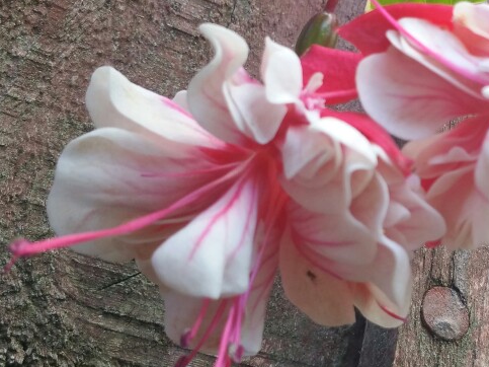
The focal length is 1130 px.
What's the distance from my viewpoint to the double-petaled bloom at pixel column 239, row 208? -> approximately 7.3 in
